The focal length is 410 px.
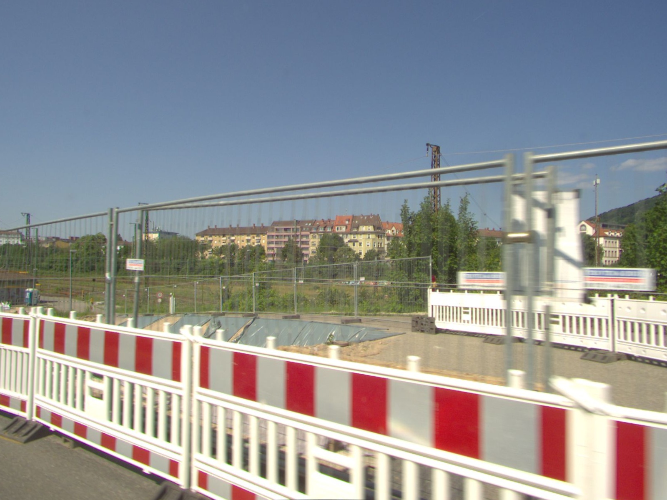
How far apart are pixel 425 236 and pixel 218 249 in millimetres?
16103

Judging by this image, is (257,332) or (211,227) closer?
(211,227)

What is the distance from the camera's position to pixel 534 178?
1.97m

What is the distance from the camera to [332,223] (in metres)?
2.47

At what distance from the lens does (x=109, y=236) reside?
3.71 metres

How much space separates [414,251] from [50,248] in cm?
1569

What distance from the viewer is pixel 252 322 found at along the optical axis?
16.3 m

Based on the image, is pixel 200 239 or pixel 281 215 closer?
pixel 281 215

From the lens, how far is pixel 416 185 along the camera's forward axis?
246cm

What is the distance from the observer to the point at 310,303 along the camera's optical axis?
2480 cm

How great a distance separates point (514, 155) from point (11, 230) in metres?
5.55

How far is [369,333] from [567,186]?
900 cm

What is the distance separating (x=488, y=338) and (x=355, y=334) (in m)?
3.94

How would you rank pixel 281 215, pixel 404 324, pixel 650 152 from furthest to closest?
pixel 404 324 > pixel 281 215 > pixel 650 152

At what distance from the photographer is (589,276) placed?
2.17 metres

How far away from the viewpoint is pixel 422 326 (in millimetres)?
10889

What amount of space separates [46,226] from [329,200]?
3518mm

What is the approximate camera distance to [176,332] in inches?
802

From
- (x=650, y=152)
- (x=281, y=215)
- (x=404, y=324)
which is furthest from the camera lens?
(x=404, y=324)

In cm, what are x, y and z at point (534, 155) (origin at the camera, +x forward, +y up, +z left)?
(197, 43, -95)

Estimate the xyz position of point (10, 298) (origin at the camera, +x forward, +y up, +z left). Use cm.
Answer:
(5838, -673, 4713)

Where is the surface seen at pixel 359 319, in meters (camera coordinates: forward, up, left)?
(15.64, -2.55, -0.98)
